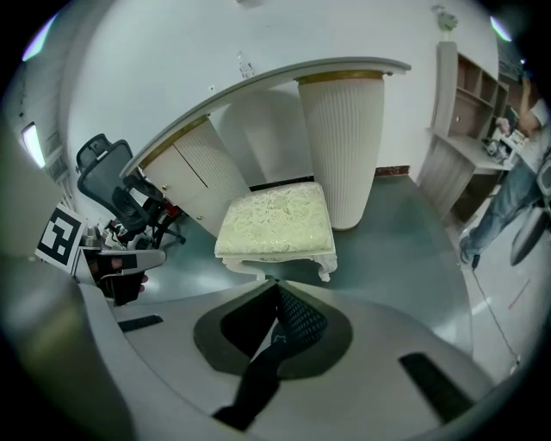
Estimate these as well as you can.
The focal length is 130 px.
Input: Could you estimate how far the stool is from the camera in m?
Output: 0.344 metres
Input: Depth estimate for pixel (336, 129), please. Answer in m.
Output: 0.315 metres
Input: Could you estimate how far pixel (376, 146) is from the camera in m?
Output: 0.341 metres
